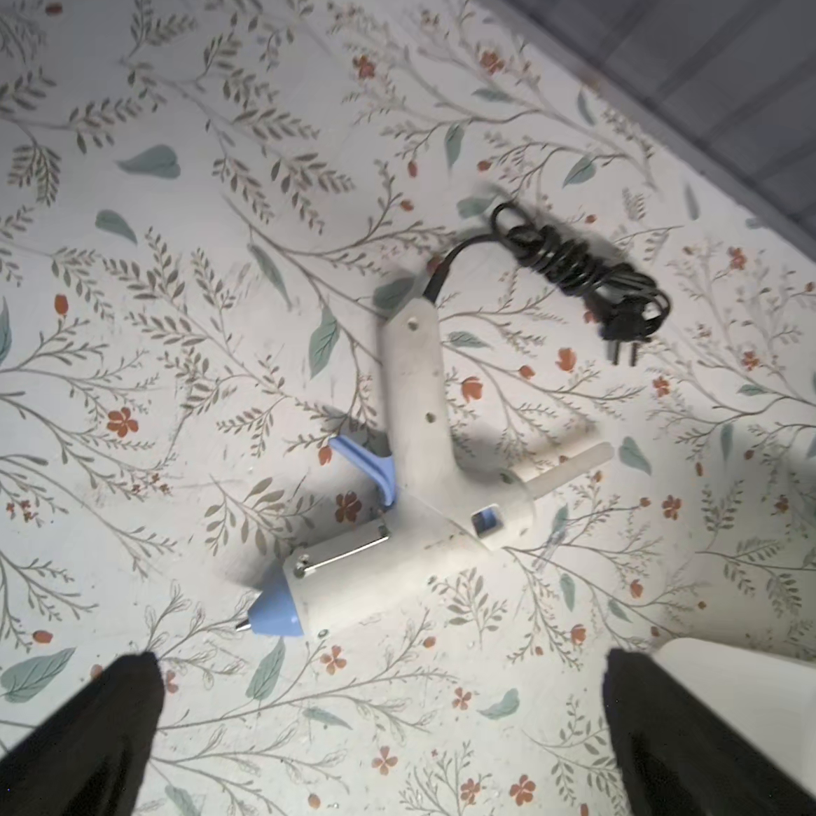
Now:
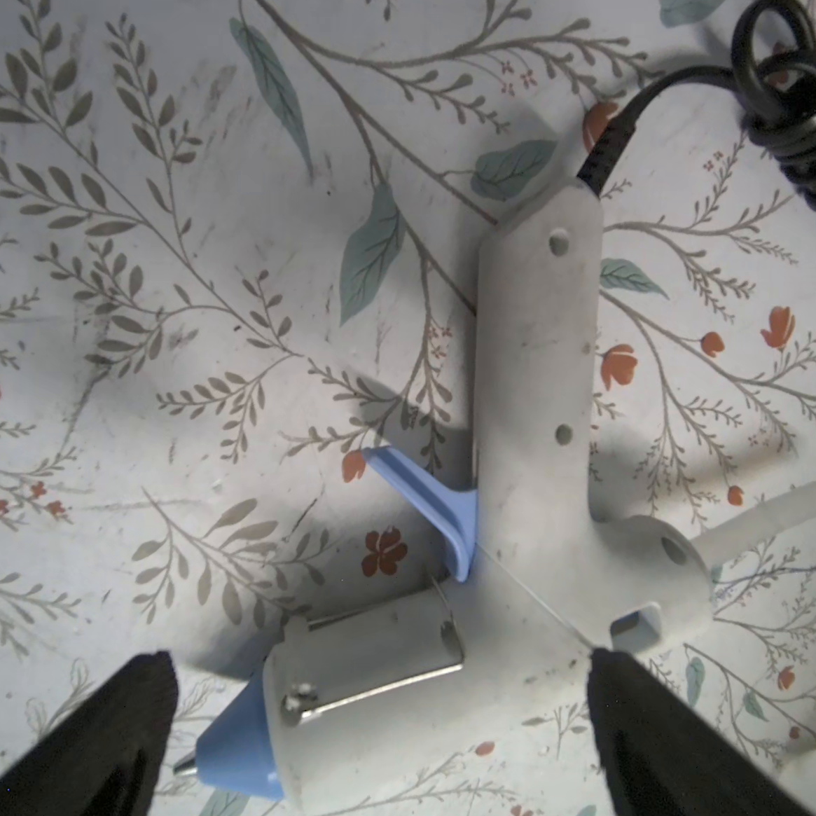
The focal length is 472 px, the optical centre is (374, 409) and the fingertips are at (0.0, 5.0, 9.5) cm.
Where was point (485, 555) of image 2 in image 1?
[399, 489]
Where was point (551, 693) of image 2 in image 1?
[442, 555]
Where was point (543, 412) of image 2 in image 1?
[417, 406]
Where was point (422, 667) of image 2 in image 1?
[368, 543]
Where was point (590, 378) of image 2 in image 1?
[447, 392]
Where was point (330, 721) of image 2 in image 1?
[321, 573]
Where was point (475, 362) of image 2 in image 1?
[386, 392]
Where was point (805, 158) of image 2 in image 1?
[546, 270]
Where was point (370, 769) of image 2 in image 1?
[346, 599]
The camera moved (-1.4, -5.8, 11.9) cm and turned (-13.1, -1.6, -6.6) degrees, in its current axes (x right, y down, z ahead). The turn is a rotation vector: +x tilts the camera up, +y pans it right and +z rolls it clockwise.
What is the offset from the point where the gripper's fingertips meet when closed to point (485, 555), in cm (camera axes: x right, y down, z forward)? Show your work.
Same point in image 1: (399, 489)
Lens distortion: small
Without the rotation = (399, 489) rotated by (13.1, 1.6, 6.6) degrees = (409, 384)
Disparity in y = 384 - 555 = -171 px
Pixels from centre = 384 - 409 = -25 px
Depth = (focal length * move down - pixels from centre * move ahead) / disparity = (472 * (-5.8) - (-25) * 11.9) / (-171) = (-2737.6 - (-297.5)) / (-171) = -2440.1 / (-171) = 14.3 cm
Right of the camera: about 3.3 cm
Down from the camera: about 4.1 cm
Offset = (right, down, depth) - fingertips = (3.3, 4.1, 14.3) - (0.0, 5.0, 9.5) = (3.3, -0.9, 4.8) cm
Between the fingers? no
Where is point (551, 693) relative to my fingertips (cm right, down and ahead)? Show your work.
Same point in image 1: (442, 555)
Lens distortion: small
Without the rotation = (442, 555) rotated by (13.1, 1.6, 6.6) degrees = (442, 450)
Disparity in y = 450 - 693 = -243 px
Pixels from centre = 450 - 409 = 41 px
Depth = (focal length * move down - pixels from centre * move ahead) / disparity = (472 * (-5.8) - 41 * 11.9) / (-243) = (-2737.6 - 487.9) / (-243) = -3225.5 / (-243) = 13.3 cm
Right of the camera: about 5.0 cm
Down from the camera: about 7.5 cm
Offset = (right, down, depth) - fingertips = (5.0, 7.5, 13.3) - (0.0, 5.0, 9.5) = (5.0, 2.5, 3.8) cm
Between the fingers? no
